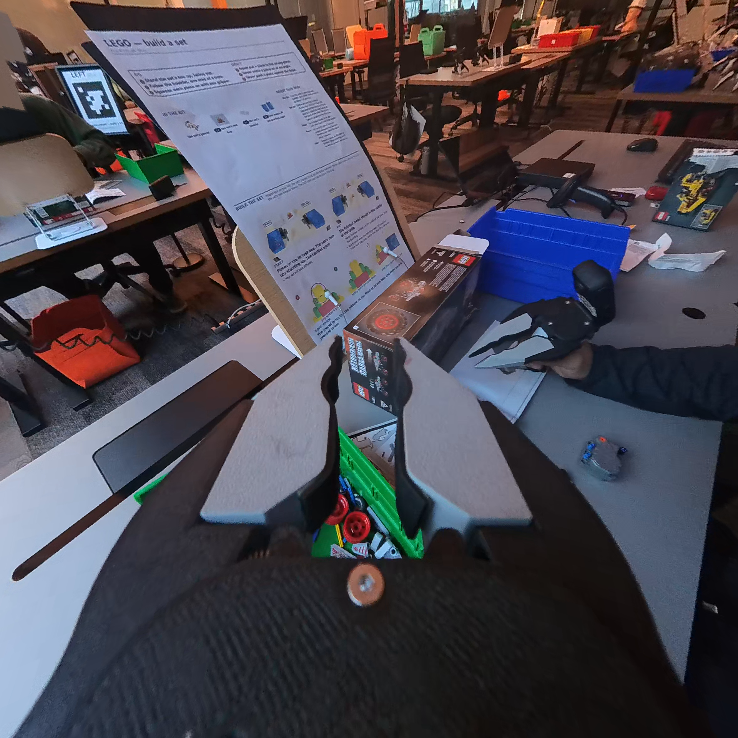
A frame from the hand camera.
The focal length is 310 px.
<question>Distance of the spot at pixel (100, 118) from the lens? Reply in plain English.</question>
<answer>From the lens, the spot at pixel (100, 118) is about 174.7 cm away.</answer>
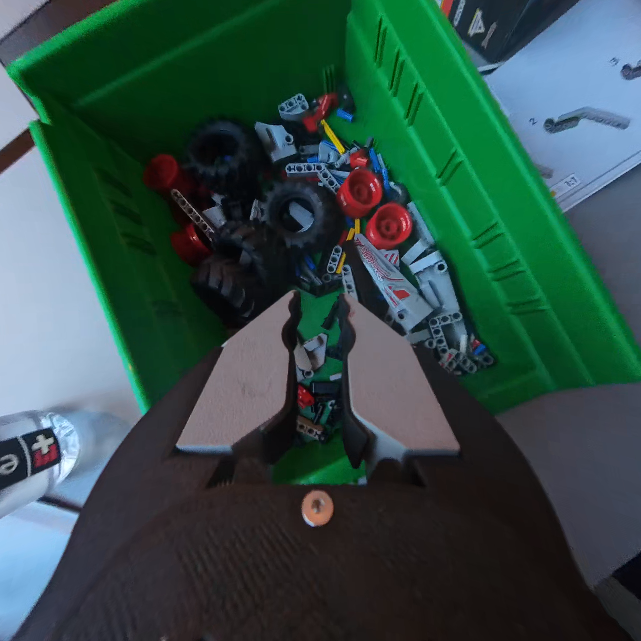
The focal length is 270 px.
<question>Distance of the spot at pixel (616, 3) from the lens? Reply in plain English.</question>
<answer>From the lens, the spot at pixel (616, 3) is about 20.4 cm away.</answer>
